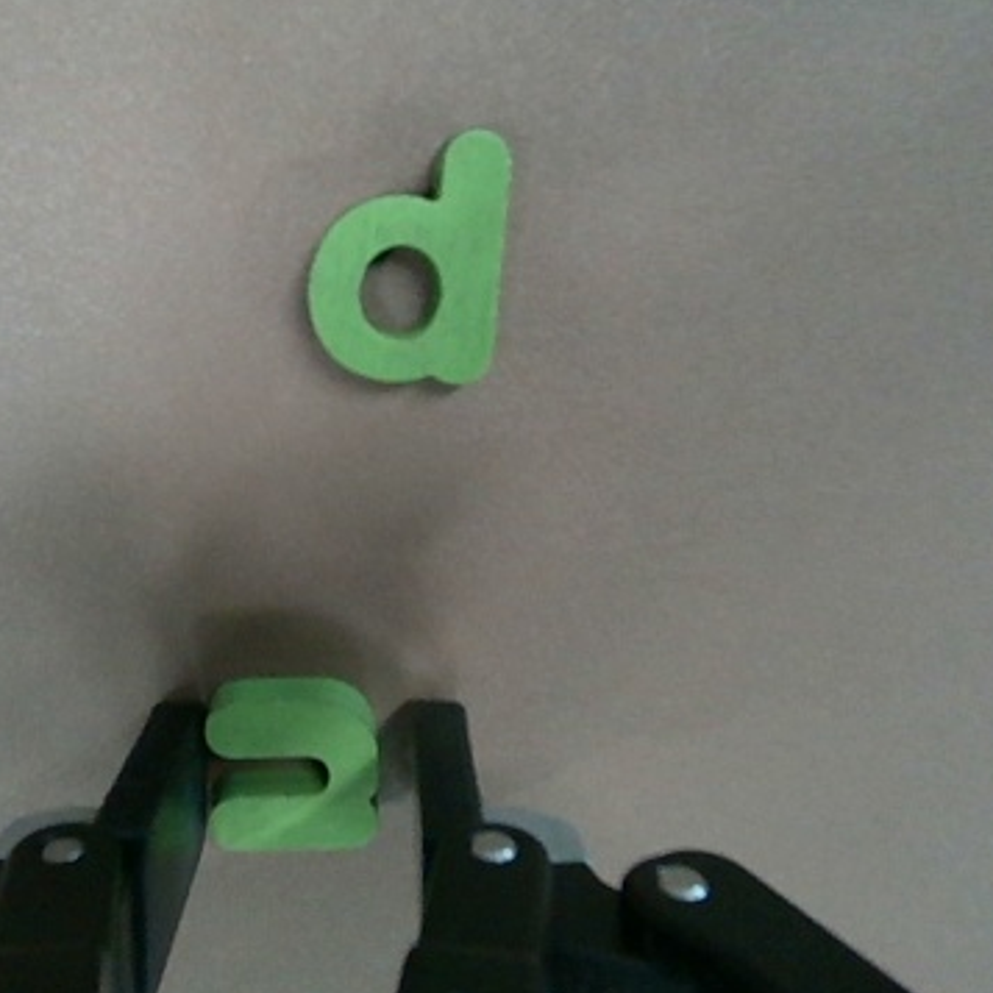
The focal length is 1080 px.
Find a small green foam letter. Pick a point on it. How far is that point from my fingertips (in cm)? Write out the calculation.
Where the fingertips would meet: at (308, 803), depth ≈ 16.4 cm
Small green foam letter: at (451, 229), depth ≈ 13.6 cm
Ahead = object depth - fingertip depth = 13.6 - 16.4 = -2.8 cm
Right of the fingertips ≈ 2.0 cm
Down from the fingertips ≈ -8.3 cm
Total distance = sqrt(ahead^2 + right^2 + down^2) = sqrt((-2.8)^2 + 2.0^2 + (-8.3)^2) = 9.0 cm
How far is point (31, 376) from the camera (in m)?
0.145
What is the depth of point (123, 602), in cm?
15.2
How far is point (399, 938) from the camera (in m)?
0.165
